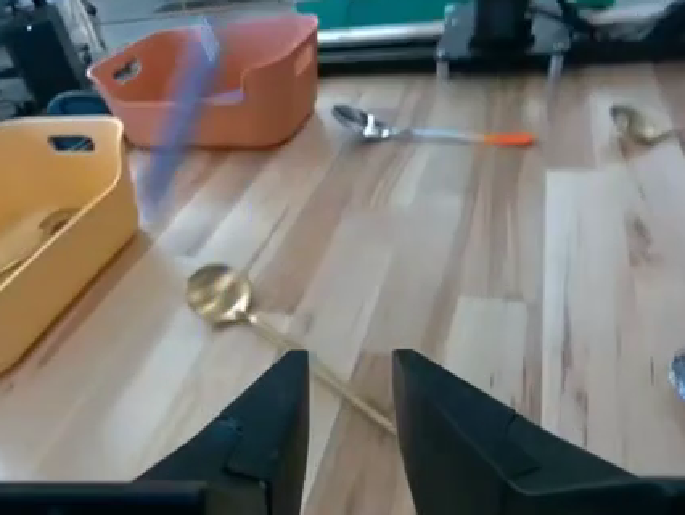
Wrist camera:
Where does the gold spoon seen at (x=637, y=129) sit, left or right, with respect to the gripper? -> Right.
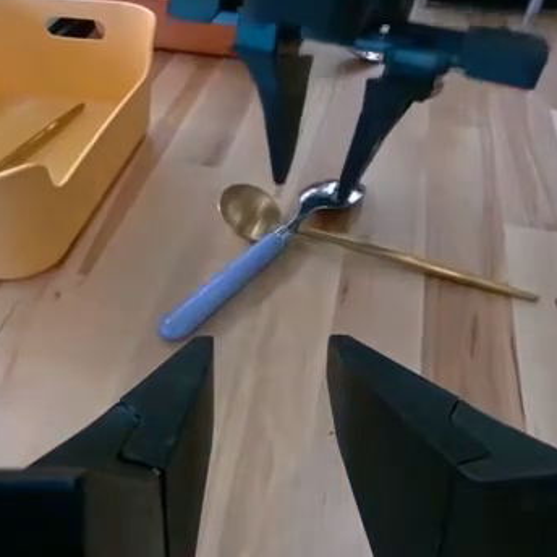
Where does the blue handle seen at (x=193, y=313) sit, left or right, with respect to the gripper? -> Left.
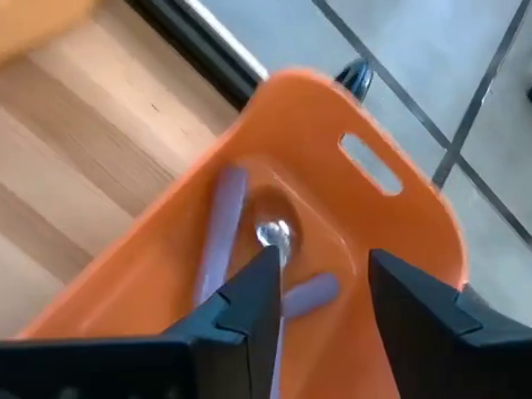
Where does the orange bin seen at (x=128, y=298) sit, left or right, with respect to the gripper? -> Left.
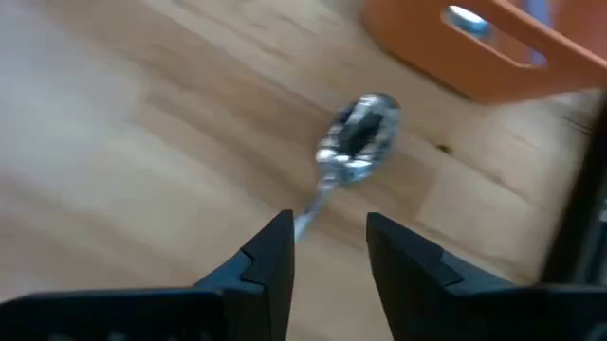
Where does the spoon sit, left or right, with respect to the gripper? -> Right.
